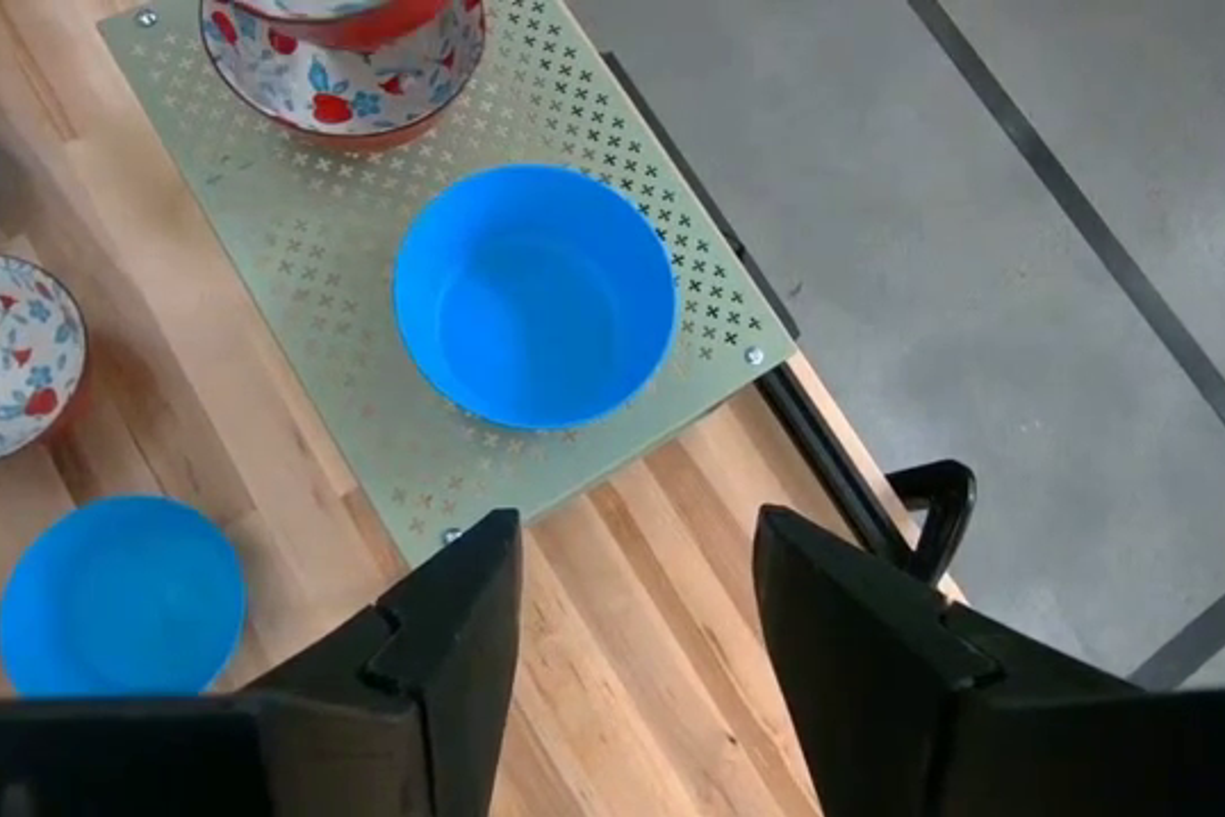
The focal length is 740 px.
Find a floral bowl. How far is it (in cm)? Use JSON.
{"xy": [358, 98], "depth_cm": 30.4}
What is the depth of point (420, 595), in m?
0.075
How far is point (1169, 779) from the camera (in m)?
0.040
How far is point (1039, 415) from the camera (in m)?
1.535
